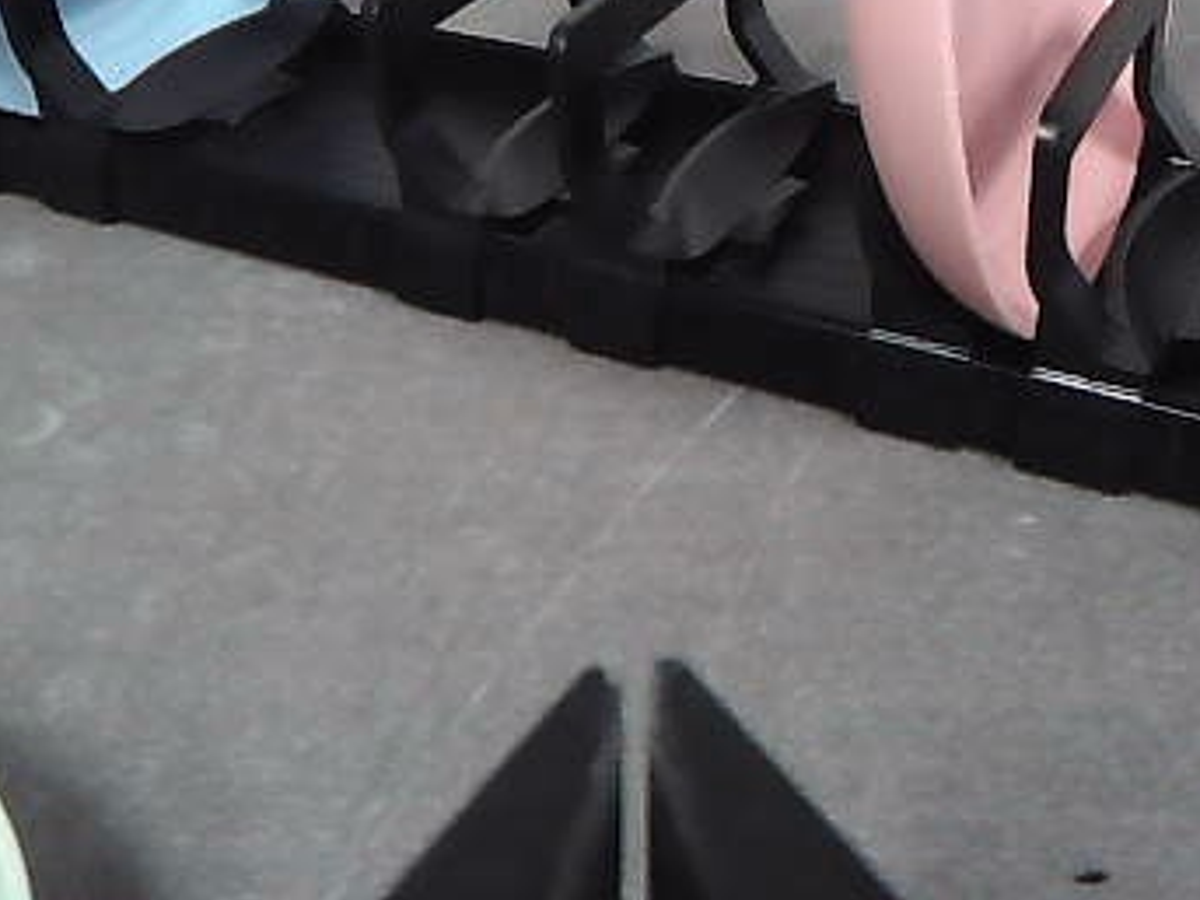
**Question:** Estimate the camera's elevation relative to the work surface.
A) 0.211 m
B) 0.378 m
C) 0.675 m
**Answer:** A

